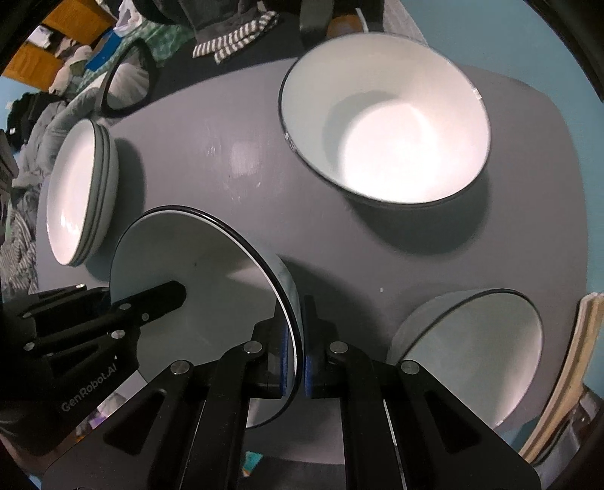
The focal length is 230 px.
When point <379, 329> and point <468, 171> are compared by camera distance, the farther is point <379, 329>.
Point <200, 71> sits deeper in the scene than point <332, 95>, by 31 cm.
Measured point to point, point <237, 221> and point <145, 330> are 10 cm apart.
Point <237, 221> lies at roughly 17 cm from the camera.
The depth of point <338, 133> exceeds that of point <145, 330> by 3 cm.
